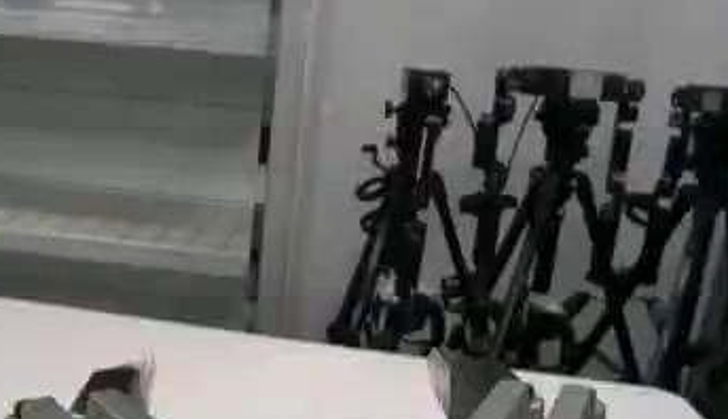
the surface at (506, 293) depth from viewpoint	1.29 metres.
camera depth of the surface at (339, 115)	1.64 metres.
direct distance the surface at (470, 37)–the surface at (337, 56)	0.31 metres.
